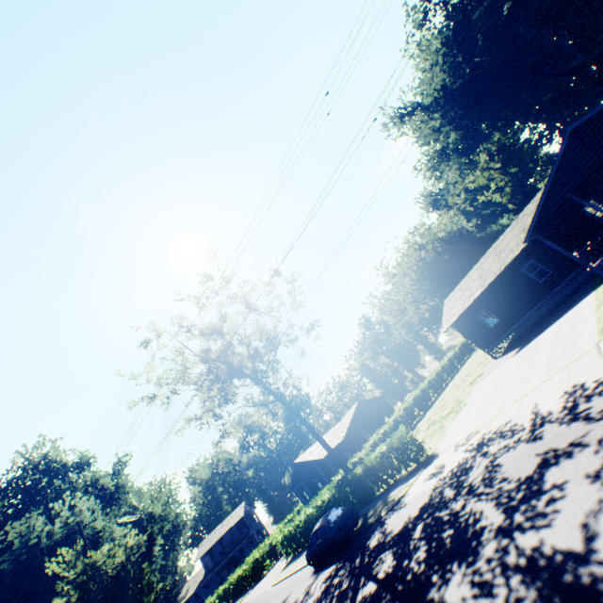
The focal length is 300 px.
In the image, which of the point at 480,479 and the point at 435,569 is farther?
the point at 480,479

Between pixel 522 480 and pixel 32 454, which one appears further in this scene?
pixel 32 454

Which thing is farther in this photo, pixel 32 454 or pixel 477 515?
pixel 32 454

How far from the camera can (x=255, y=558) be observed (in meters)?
36.6

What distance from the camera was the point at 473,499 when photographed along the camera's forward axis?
8.98 meters

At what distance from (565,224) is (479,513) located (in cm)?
2147

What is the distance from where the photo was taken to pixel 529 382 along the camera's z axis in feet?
44.6

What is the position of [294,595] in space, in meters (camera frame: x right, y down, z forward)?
(-0.40, 16.48, 16.88)

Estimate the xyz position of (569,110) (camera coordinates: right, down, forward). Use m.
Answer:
(37.84, -26.93, 42.56)

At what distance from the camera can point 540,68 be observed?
1264 inches

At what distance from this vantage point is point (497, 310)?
81.0 feet

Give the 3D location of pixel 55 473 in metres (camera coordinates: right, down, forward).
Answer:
(-28.45, 19.85, 34.81)

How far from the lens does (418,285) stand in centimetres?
5453

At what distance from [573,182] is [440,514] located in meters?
18.2

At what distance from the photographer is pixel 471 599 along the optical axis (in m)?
5.85

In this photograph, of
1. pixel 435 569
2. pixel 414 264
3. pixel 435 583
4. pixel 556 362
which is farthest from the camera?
pixel 414 264

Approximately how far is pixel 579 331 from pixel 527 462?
353 inches

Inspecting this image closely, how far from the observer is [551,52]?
3088 centimetres

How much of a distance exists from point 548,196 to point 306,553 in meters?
25.4

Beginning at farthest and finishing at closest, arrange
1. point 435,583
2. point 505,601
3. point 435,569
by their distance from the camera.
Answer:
point 435,569 → point 435,583 → point 505,601

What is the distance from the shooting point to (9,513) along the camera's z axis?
100 ft

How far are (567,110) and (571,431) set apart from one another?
5606cm

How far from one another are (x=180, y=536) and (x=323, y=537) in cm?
7676
